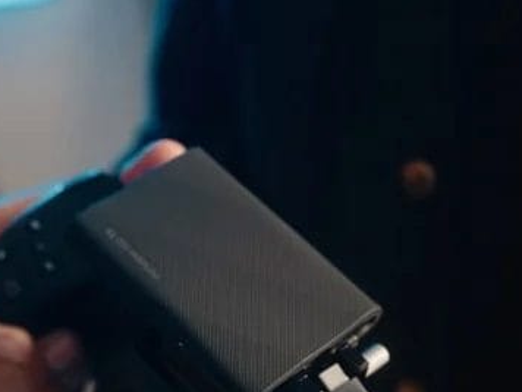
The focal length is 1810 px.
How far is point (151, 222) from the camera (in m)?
0.60
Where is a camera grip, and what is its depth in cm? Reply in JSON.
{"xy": [41, 260], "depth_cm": 65.8}
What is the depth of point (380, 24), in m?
0.67
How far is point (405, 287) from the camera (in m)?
0.67
